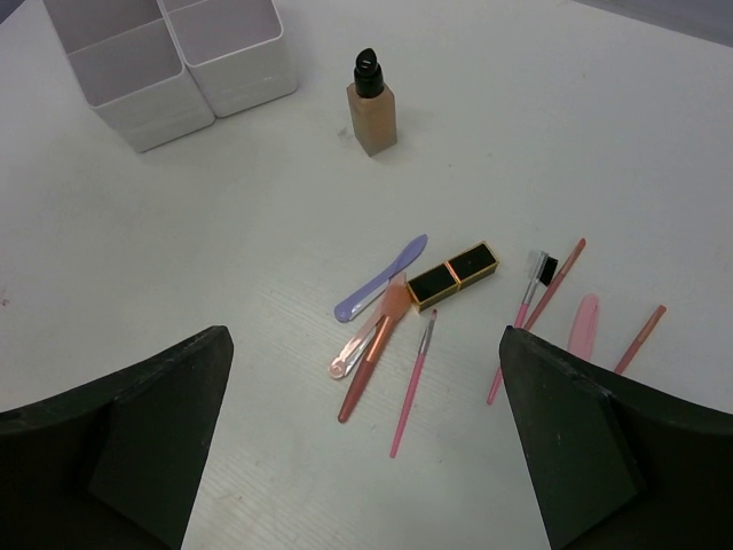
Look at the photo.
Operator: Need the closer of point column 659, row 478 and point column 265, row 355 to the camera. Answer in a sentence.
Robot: Of point column 659, row 478 and point column 265, row 355, the one in front from the camera's view is point column 659, row 478.
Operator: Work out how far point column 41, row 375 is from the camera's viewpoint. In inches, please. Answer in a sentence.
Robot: The distance between the lens and point column 41, row 375 is 15 in.
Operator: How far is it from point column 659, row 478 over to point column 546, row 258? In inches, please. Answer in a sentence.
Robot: In the real scene, point column 659, row 478 and point column 546, row 258 are separated by 13 in, point to point.
